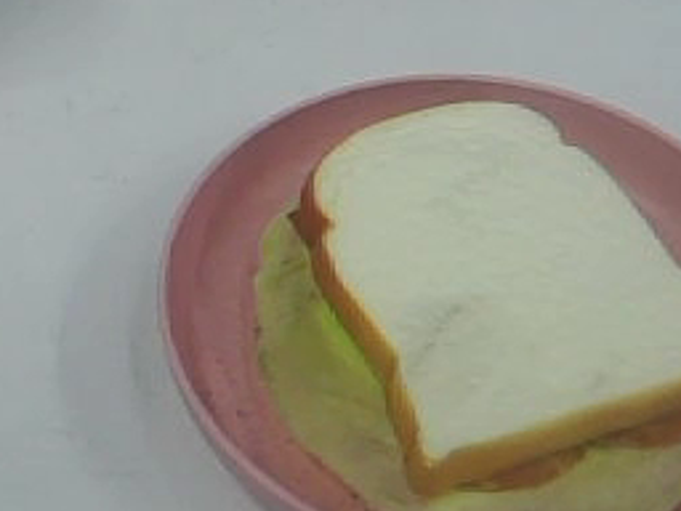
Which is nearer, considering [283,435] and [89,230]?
[283,435]

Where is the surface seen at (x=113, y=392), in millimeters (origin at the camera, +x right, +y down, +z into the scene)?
(-76, 46, 437)

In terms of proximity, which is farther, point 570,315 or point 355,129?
point 355,129

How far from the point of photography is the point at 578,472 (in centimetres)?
39.7

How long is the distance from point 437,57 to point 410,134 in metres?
0.12

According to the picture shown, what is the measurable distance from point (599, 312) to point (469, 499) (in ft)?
0.23

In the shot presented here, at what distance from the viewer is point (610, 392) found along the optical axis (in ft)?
1.27

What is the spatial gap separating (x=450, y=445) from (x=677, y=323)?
3.30 inches

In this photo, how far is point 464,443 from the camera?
0.37 meters

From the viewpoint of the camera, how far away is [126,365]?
0.45 metres

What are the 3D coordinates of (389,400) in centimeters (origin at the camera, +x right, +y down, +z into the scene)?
(1.5, 4.3, 39.7)

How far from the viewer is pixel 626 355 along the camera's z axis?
39.6 cm

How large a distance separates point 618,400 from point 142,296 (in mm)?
172

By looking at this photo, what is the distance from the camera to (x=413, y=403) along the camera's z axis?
0.38 metres

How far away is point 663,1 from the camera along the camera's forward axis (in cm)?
59.7

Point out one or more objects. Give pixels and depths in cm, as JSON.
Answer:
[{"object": "sandwich", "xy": [520, 296], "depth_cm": 40.7}, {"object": "round pink plate", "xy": [230, 349], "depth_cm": 43.6}]

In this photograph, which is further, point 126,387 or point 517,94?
point 517,94

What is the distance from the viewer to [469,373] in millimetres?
388
